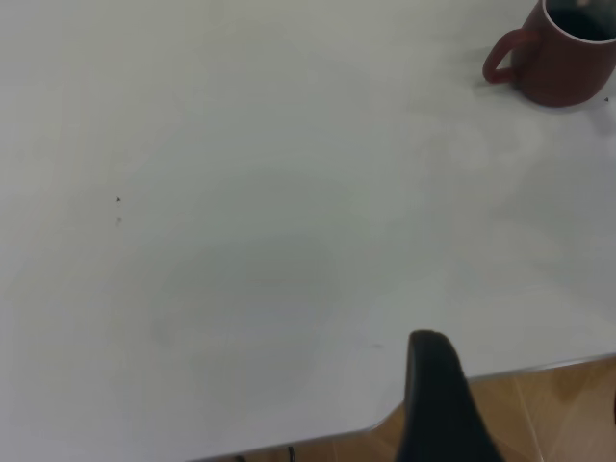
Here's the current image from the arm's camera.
camera depth of the cup seen at column 568, row 58: 50.2 centimeters
more distant: the point at column 377, row 98 or the point at column 253, row 438: the point at column 377, row 98
the point at column 317, row 153 camera depth: 54.8 centimeters
more distant of the point at column 167, row 385 / the point at column 227, row 77: the point at column 227, row 77
measured depth of the point at column 72, row 132: 55.9 centimeters
the point at column 396, row 76 depth from viewpoint: 58.6 centimeters
